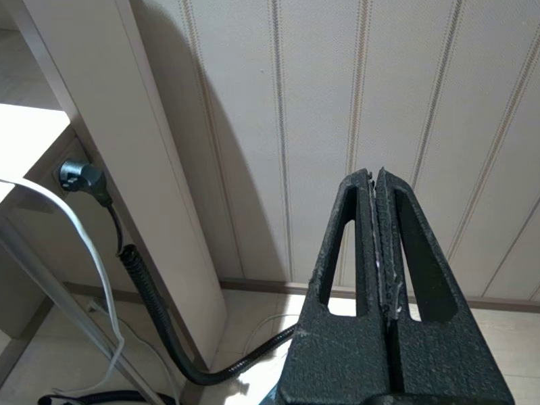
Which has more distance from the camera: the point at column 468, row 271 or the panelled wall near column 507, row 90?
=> The point at column 468, row 271.
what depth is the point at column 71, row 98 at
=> 56.0 cm.
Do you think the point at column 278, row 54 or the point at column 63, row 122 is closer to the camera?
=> The point at column 63, row 122.
